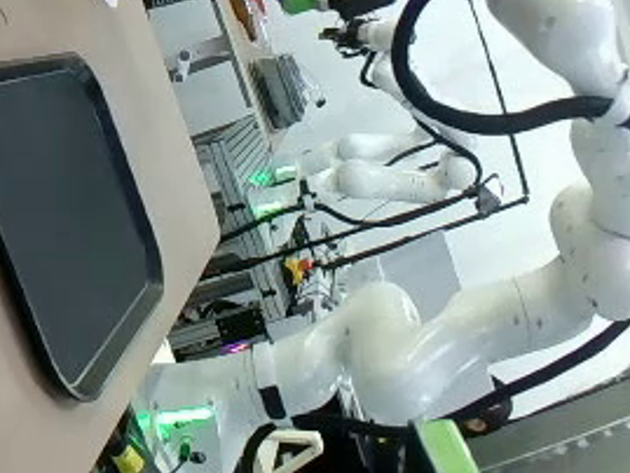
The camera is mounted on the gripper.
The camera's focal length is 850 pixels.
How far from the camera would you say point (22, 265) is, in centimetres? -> I'd estimate 58.0 centimetres.
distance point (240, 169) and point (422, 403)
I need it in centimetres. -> My estimate is 176.6 centimetres.
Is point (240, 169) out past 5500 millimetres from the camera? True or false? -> False.
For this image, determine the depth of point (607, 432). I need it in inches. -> Approximately 168.9 inches.
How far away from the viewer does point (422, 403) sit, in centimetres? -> That's 108.5 centimetres.
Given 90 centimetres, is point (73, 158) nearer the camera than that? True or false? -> True.
